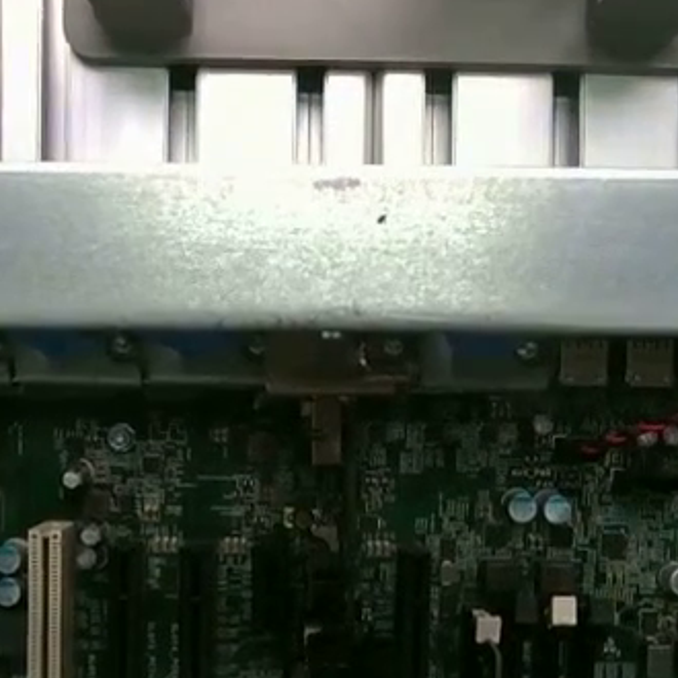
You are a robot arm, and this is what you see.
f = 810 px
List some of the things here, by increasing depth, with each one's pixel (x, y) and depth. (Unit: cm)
- silver metal bar: [401, 95], 25.0 cm
- silver metal bar: [496, 120], 25.0 cm
- silver metal bar: [346, 95], 25.1 cm
- silver metal bar: [243, 118], 25.1 cm

